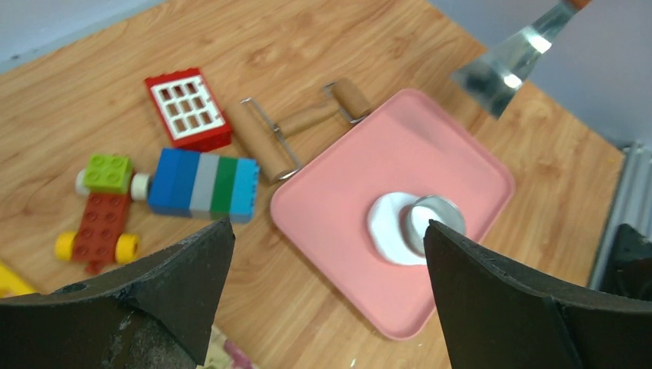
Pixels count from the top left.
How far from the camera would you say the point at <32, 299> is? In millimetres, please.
The camera is 61 mm from the point at <32, 299>.
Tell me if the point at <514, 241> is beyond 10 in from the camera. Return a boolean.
true
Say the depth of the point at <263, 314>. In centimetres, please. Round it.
33 cm from the camera.
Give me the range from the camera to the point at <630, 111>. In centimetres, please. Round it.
That's 60 cm.
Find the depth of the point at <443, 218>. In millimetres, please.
Around 410 mm.
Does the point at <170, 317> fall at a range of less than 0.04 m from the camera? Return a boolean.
false
